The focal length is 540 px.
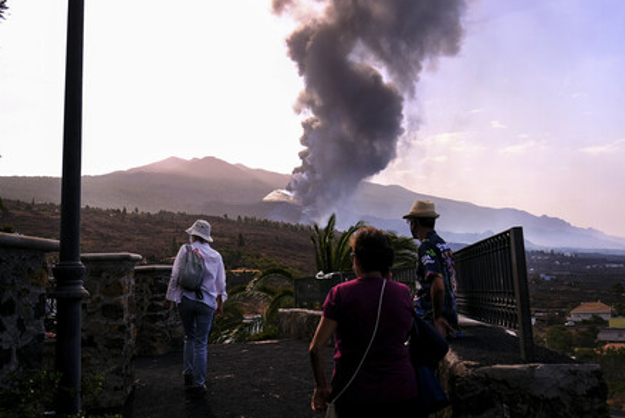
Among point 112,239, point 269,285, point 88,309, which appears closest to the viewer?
point 88,309

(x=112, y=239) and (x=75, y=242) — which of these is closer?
(x=75, y=242)

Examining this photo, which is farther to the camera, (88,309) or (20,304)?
(88,309)

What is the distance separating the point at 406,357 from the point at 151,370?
20.8 feet

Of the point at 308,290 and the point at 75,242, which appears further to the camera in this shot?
the point at 308,290

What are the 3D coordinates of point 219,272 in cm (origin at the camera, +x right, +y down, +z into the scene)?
(-112, 76, 657)

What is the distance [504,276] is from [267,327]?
10744 mm

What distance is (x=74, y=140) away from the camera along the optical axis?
3.57m

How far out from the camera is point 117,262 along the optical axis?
6.33m

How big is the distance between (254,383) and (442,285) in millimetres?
4032

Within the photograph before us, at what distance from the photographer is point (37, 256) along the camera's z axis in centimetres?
416

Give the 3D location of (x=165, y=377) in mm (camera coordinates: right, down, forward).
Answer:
(-2025, 2316, 7544)

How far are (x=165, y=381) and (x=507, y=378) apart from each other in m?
5.15

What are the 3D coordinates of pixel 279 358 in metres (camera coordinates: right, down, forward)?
(-0.54, 2.44, 8.91)

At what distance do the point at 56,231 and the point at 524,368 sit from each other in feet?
143

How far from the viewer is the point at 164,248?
4802cm

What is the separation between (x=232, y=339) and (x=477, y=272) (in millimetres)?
10511

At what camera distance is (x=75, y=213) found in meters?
3.54

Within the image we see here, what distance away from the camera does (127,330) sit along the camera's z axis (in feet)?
20.5

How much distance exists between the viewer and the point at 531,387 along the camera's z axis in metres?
3.33

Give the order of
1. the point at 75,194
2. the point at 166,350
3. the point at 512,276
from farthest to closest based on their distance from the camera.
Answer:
1. the point at 166,350
2. the point at 512,276
3. the point at 75,194

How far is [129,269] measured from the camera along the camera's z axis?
6.58m

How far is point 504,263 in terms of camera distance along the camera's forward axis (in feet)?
14.3
